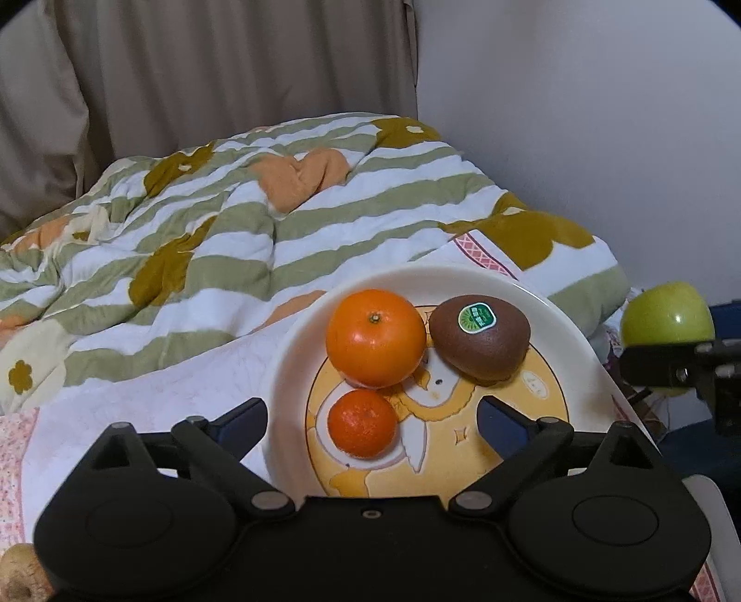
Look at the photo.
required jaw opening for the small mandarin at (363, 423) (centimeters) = 3.7
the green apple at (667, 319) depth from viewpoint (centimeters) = 10.5
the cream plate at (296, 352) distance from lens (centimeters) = 19.9
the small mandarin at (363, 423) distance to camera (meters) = 0.166
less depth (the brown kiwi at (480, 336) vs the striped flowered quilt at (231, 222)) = brown kiwi
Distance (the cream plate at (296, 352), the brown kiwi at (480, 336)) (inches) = 4.1
